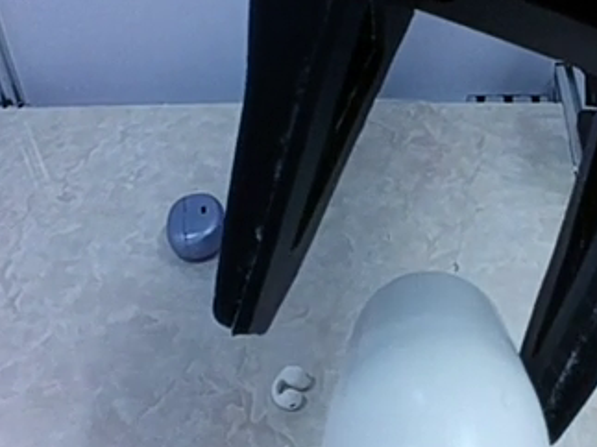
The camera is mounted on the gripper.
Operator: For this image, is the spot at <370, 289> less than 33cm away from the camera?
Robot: No.
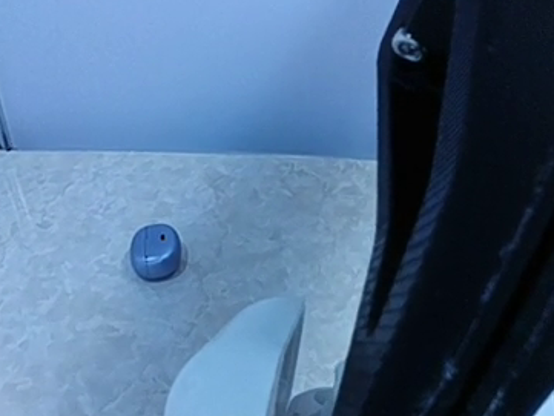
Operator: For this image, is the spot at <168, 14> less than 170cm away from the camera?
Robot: Yes.
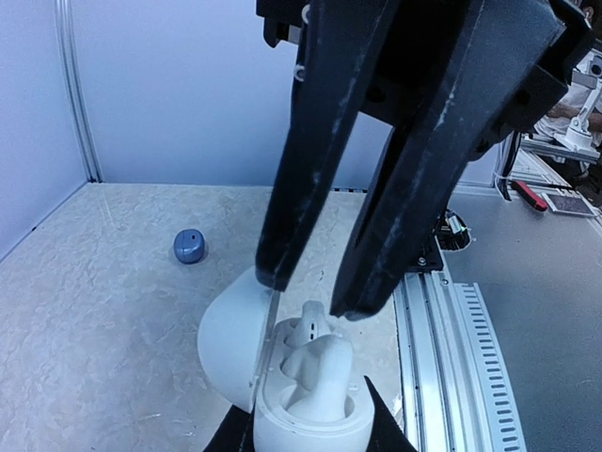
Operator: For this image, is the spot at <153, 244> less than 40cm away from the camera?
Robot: No.
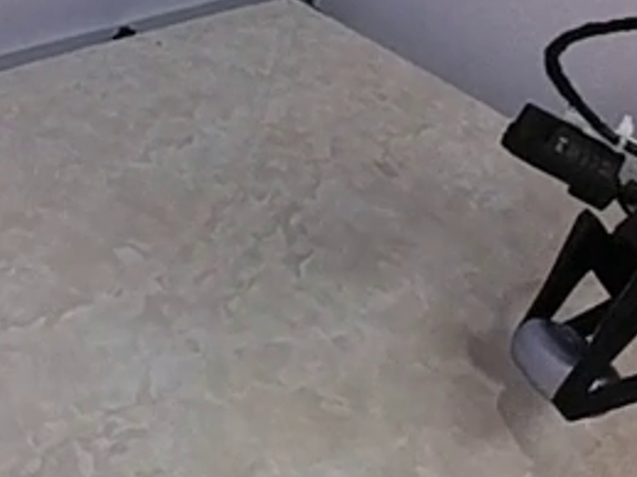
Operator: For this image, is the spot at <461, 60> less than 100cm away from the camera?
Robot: Yes.
